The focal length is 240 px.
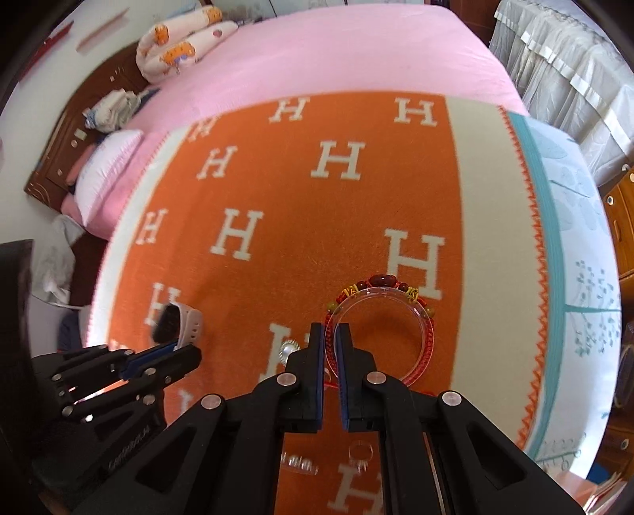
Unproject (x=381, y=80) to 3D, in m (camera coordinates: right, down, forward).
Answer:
(0.126, -0.447, 0.424)

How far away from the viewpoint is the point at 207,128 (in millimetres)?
285

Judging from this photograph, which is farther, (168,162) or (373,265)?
(168,162)

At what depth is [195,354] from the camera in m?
0.151

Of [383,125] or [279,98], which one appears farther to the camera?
[279,98]

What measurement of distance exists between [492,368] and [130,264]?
386 mm

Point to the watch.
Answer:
(178, 323)

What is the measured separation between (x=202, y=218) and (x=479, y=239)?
0.252 meters

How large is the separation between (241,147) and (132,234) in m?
0.193

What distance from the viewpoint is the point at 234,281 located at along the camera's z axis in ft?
0.622

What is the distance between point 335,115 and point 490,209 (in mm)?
186

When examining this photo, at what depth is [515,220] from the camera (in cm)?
15.2

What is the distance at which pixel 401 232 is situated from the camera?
0.559 feet

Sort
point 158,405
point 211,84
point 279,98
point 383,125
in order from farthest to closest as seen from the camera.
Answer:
point 211,84, point 279,98, point 383,125, point 158,405

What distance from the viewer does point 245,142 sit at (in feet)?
0.805

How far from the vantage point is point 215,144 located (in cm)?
26.2

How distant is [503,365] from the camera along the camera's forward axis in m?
0.125

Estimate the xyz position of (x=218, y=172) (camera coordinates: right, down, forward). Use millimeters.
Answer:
(-123, -112, 239)

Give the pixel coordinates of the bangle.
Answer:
(396,307)
